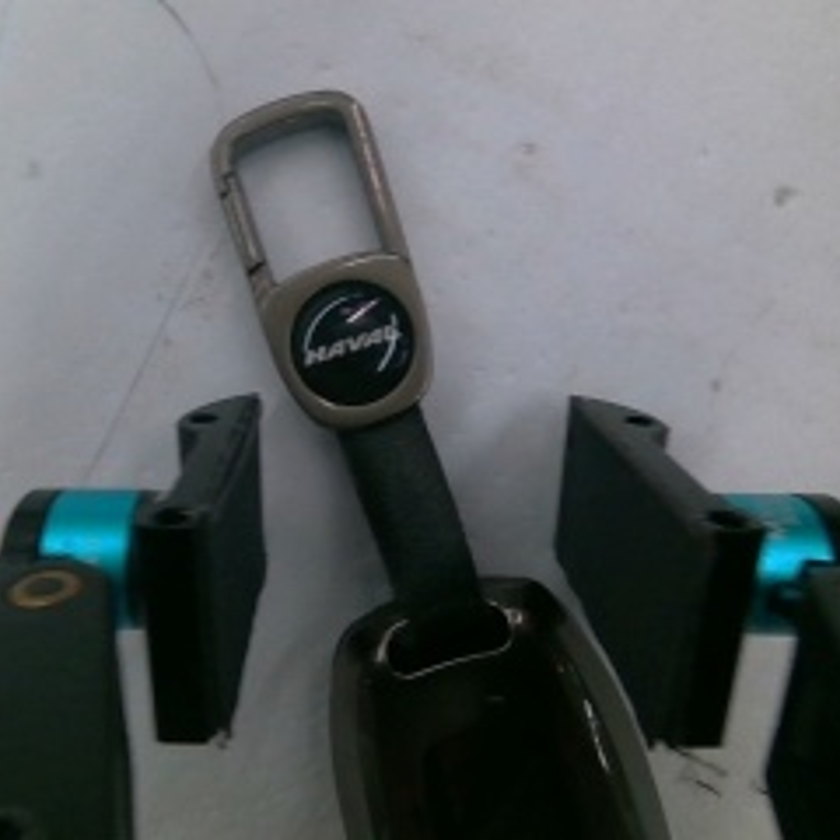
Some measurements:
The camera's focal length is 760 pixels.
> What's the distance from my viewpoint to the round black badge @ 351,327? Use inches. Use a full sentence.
The round black badge @ 351,327 is at a depth of 3.8 in.
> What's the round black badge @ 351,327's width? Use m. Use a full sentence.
For the round black badge @ 351,327, the width is 0.015 m.
